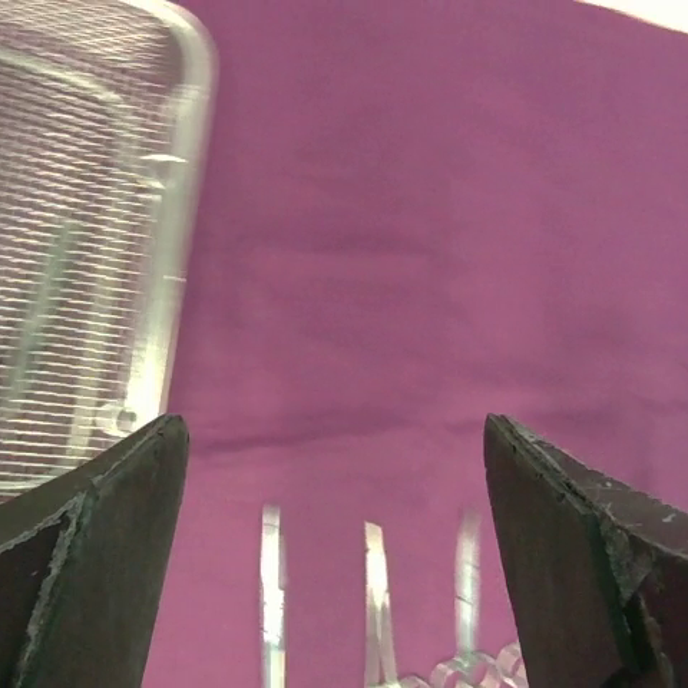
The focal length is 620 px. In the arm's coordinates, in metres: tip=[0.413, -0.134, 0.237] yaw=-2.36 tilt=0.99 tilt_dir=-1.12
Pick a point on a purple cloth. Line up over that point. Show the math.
Purple cloth: pixel (532, 225)
Where the gripper would land: (162, 392)
Gap right in the image ≈ 0.259 m
Gap up in the image ≈ 0.118 m
Image right, in the arm's axes = (cos(yaw), sin(yaw)) = (cos(-2.36), sin(-2.36)) = (-0.710, -0.704)
Image up, in the arm's axes = (-sin(yaw), cos(yaw)) = (0.704, -0.710)
Move = gap right * image right + gap up * image up = 0.259 * (-0.710, -0.704) + 0.118 * (0.704, -0.710) = (-0.101, -0.266) m
New position = tip + move = (0.413, -0.134) + (-0.101, -0.266) = (0.312, -0.400) m
Length of the move = sqrt((-0.101)^2 + (-0.266)^2) = 0.285 m
Lined up already (within 0.02 m)? 0.285 >= 0.02, so no
